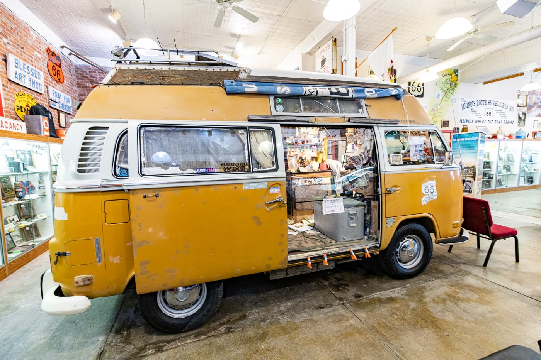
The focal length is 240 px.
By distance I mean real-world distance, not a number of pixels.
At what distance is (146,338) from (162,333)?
16cm

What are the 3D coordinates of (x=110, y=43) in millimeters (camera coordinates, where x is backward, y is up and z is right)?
(-7922, 4487, -5256)

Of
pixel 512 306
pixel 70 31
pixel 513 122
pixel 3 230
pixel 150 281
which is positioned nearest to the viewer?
pixel 150 281

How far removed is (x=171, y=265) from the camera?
7.97ft

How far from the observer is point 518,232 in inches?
225

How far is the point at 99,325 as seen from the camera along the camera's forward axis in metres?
2.81

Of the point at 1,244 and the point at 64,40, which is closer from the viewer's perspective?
the point at 1,244

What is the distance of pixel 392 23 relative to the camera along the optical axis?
288 inches

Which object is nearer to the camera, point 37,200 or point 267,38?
point 37,200

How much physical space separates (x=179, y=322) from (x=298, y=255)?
5.08 feet

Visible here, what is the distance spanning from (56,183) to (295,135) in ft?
15.1

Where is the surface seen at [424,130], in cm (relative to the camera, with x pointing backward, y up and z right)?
(-365, 75, 233)

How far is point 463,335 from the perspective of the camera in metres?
2.56

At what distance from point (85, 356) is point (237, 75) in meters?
3.37

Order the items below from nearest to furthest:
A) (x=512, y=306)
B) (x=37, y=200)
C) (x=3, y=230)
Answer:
1. (x=512, y=306)
2. (x=3, y=230)
3. (x=37, y=200)

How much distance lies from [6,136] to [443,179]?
22.5 ft

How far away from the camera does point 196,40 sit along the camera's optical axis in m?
7.97

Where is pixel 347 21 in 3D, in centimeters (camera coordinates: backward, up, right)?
(-620, 410, 198)

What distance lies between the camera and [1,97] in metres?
4.62

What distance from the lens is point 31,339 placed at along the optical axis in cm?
260

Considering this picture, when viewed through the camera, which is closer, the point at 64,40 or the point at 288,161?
the point at 288,161

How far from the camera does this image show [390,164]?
338 centimetres

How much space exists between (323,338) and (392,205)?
1.92m
